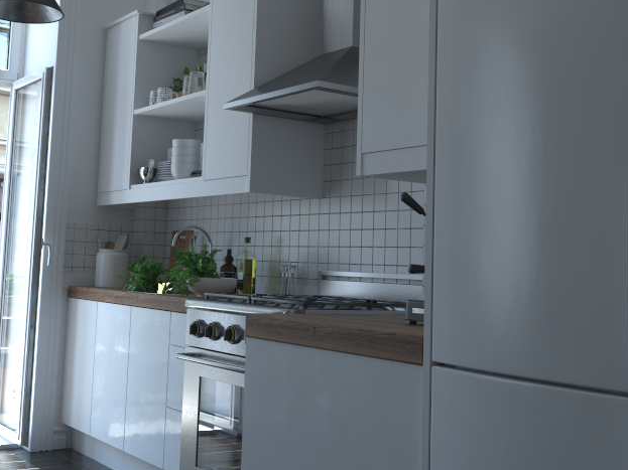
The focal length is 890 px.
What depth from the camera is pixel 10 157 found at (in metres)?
5.04

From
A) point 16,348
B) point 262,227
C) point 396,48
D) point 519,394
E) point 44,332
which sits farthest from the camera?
point 16,348

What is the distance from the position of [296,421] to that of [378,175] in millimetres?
850

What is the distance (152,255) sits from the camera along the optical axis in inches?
197

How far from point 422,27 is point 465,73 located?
65 centimetres

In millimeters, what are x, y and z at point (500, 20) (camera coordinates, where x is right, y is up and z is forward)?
(415, 480, 1992)

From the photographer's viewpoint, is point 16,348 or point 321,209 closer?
point 321,209

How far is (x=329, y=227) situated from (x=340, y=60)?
32.6 inches

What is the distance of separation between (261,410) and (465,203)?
1.01m

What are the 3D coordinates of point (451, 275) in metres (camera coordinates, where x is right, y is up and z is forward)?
(0.31, -0.09, 2.10)

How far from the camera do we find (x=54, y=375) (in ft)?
15.6

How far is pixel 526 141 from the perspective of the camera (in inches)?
75.6

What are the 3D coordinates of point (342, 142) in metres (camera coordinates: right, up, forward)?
(0.12, 0.40, 3.81)

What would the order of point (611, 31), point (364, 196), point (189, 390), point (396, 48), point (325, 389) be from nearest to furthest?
point (611, 31), point (325, 389), point (396, 48), point (189, 390), point (364, 196)

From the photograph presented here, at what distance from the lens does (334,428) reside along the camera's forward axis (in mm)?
2432

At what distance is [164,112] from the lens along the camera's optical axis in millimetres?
4520

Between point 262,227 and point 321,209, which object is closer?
point 321,209

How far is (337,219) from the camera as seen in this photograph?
3.81 m

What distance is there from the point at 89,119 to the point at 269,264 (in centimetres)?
150

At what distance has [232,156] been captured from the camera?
3.79m

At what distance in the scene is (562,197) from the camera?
1848 millimetres

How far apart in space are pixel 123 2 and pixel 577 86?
3.75 metres

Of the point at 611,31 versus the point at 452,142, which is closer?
the point at 611,31
